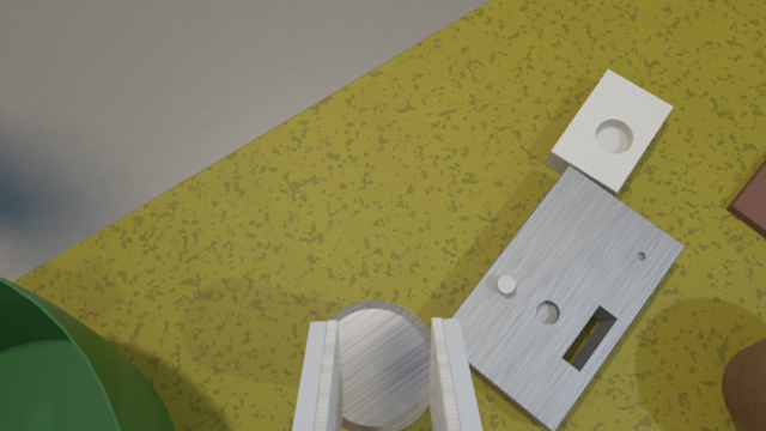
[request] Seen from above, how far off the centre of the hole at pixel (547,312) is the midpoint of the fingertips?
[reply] 9.1cm
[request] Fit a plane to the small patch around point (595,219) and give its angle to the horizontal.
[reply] 0 degrees
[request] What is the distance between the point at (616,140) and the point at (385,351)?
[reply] 23.8cm
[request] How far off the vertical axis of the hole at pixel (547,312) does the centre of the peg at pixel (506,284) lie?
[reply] 2.9cm
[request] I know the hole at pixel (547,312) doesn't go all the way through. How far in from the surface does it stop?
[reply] 0.8cm
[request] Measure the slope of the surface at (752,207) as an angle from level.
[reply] 0 degrees
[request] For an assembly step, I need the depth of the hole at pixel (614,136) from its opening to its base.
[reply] 1.0cm
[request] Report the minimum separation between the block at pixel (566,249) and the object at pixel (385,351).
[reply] 0.7cm
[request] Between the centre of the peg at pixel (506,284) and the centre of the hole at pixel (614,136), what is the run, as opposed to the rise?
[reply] 12.6cm
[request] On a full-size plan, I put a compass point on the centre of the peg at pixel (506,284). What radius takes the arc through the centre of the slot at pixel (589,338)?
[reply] 5.7cm
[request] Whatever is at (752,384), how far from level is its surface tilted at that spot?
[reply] 78 degrees
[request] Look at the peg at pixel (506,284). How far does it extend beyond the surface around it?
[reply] 0.9cm
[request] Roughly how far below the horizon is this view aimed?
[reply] 75 degrees
